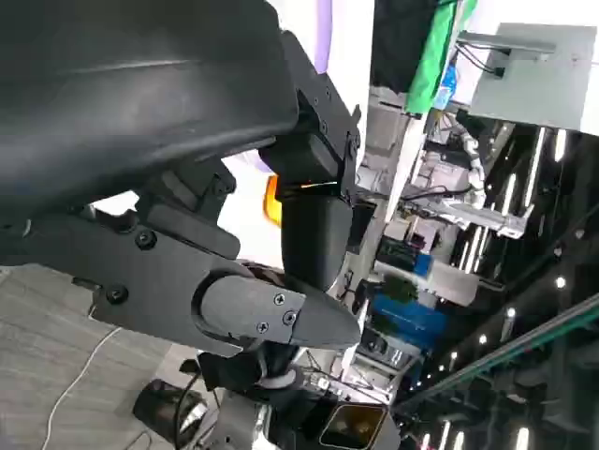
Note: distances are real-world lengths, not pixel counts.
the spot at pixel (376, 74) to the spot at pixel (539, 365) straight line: 12.0 feet
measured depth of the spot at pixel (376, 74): 3.4 feet
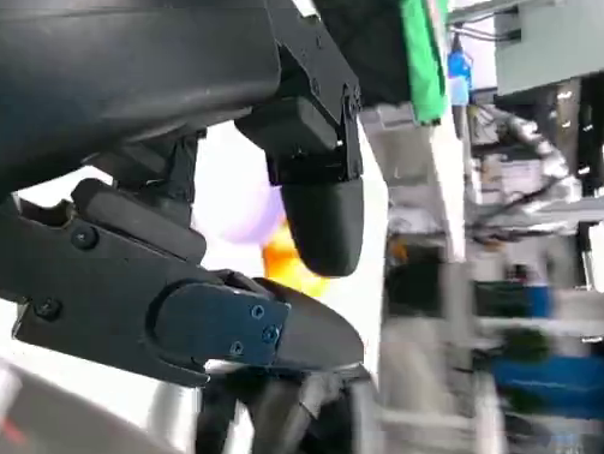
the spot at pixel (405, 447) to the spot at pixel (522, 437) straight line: 7.7 feet
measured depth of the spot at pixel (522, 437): 16.2 feet
